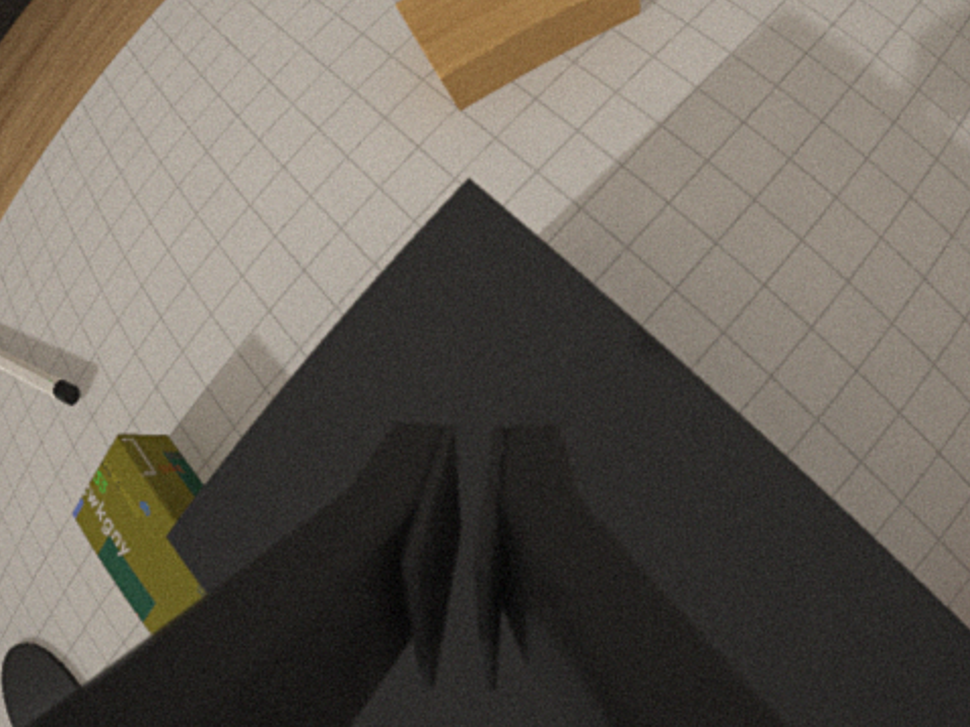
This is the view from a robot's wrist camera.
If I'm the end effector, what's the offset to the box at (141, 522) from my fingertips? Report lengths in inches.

left: 5.2, then down: 2.5, then forward: 2.5

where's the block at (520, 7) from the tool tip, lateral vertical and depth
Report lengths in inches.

right: 0.2, then up: 4.2, then forward: 4.9

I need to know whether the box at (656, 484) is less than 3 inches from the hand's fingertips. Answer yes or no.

yes

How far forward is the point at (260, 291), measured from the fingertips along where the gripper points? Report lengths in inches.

4.9

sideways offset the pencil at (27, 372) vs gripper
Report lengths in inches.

left: 9.6

